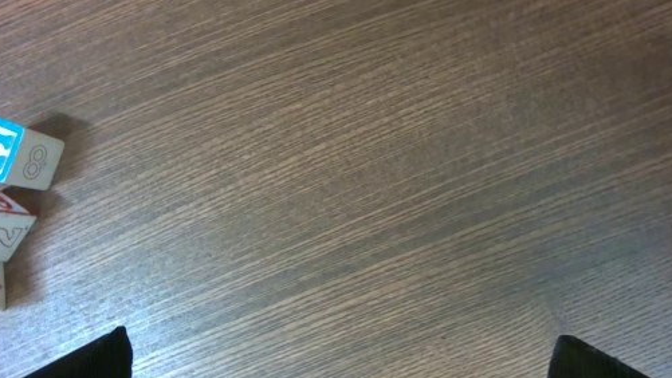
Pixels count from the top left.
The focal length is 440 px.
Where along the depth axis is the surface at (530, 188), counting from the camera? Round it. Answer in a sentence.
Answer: The distance between the lens and the surface at (530, 188) is 9 inches.
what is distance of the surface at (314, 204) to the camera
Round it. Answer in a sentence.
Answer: Looking through the camera, the surface at (314, 204) is about 9 inches away.
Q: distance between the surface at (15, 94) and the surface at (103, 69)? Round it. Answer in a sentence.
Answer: A straight line from the surface at (15, 94) to the surface at (103, 69) would be 2 inches long.
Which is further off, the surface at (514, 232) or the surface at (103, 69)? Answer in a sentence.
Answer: Of the surface at (514, 232) and the surface at (103, 69), the more remote from the camera is the surface at (103, 69).
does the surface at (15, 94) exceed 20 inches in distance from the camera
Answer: no
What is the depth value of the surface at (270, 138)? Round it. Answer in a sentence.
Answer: The camera is separated from the surface at (270, 138) by 9 inches.
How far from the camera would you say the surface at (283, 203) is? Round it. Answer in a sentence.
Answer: The surface at (283, 203) has a depth from the camera of 9 inches.
